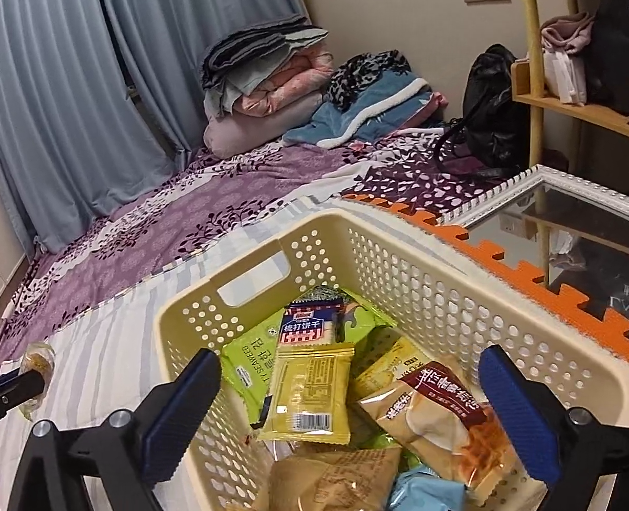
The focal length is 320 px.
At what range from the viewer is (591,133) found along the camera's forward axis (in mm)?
549

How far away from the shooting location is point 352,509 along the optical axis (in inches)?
3.39

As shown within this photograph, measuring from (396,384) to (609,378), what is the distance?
0.130 m

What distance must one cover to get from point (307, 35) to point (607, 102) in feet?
3.731

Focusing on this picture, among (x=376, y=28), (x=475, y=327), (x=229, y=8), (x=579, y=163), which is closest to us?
(x=475, y=327)

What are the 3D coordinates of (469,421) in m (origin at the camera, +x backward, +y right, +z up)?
(-0.138, 0.079, -0.088)

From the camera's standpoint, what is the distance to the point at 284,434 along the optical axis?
0.164m

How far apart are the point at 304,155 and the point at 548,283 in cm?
93.9

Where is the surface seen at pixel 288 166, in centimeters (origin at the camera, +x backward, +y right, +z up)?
(-102.7, -9.0, 28.9)

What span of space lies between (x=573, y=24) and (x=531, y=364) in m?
0.595

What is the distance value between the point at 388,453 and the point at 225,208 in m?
0.880

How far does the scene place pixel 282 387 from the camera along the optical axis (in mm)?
189

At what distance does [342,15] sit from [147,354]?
156.7cm

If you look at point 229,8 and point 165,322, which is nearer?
point 165,322

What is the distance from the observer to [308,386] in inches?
7.28

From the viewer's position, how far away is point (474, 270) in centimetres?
31.3

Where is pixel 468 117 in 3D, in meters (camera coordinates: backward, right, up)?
(-0.685, 0.377, 0.348)

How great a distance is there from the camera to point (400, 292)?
244 mm

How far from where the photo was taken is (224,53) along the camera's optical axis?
3.434 feet

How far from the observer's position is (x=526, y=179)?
45.0cm

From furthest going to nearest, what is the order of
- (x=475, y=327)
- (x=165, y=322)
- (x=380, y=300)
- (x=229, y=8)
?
(x=229, y=8)
(x=380, y=300)
(x=165, y=322)
(x=475, y=327)

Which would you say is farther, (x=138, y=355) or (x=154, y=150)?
(x=154, y=150)

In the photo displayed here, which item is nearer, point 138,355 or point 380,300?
point 380,300
